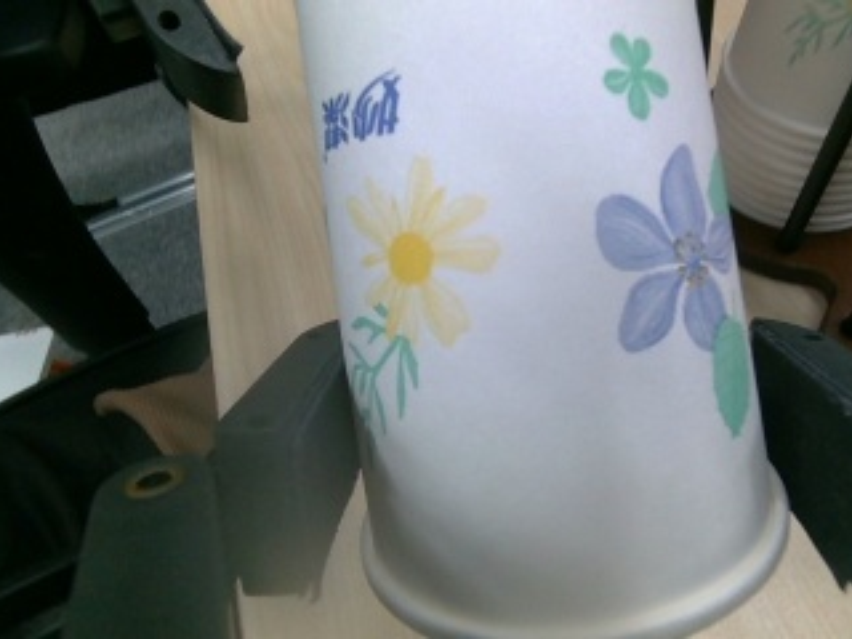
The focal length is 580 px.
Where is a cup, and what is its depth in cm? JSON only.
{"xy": [576, 499], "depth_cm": 5.7}
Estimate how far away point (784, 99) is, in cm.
17.1
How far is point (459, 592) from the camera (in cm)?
6.3
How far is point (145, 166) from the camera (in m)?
1.44
